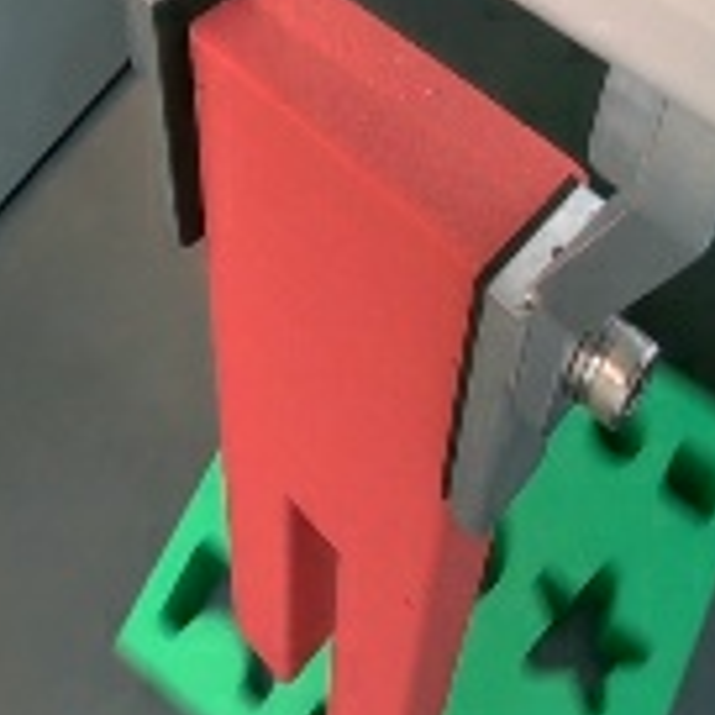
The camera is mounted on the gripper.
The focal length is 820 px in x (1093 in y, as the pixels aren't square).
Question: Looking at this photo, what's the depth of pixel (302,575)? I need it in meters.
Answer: 0.201 meters.

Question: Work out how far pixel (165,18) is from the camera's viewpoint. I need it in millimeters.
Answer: 136 millimeters.

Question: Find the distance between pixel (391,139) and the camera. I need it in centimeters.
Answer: 12.4 centimeters.

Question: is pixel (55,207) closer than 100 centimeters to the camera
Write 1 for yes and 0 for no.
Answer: 1

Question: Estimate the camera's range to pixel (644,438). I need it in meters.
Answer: 0.411 meters.

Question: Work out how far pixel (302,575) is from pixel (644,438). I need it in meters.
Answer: 0.260 meters.

